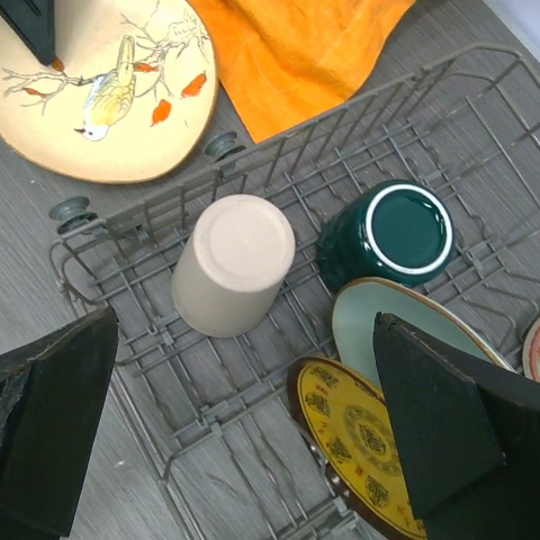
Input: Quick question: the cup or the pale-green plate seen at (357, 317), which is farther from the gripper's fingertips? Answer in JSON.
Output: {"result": "pale-green plate"}
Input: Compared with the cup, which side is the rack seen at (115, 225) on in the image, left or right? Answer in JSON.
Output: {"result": "left"}
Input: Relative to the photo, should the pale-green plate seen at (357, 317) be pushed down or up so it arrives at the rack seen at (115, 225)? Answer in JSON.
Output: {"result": "up"}
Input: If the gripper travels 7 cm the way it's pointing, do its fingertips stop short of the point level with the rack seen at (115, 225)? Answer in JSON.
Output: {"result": true}
